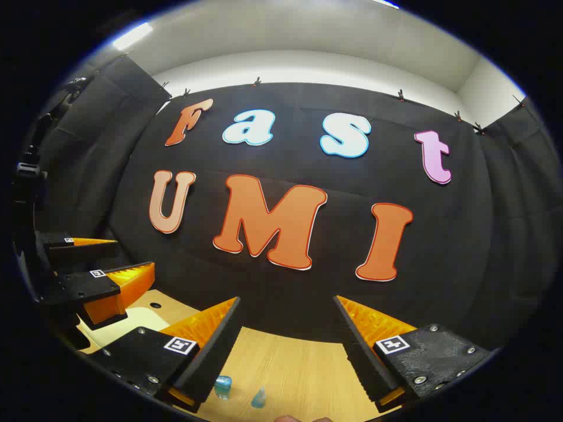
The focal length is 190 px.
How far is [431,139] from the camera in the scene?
1.822ft

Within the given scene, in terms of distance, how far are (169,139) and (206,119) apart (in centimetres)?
21.5

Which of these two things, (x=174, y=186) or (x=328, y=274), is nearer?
(x=328, y=274)

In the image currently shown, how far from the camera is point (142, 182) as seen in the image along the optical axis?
2.459ft

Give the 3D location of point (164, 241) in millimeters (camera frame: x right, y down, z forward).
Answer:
(-483, 131, 683)

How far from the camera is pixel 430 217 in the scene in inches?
20.88

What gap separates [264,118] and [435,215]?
2.523 feet

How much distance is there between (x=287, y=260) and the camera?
0.58 metres

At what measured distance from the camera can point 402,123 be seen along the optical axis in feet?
1.96

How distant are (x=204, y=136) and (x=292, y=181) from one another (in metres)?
0.47

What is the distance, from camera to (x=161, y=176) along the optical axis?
72.5 cm

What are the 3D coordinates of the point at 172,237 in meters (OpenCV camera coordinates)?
(-0.440, 0.110, 0.681)

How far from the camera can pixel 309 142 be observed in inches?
25.43

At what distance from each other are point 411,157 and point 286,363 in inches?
37.00

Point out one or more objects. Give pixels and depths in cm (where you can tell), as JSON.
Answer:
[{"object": "table", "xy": [301, 364], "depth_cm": 45.5}, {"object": "suitcase", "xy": [134, 322]}]

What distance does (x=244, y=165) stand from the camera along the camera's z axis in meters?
0.67
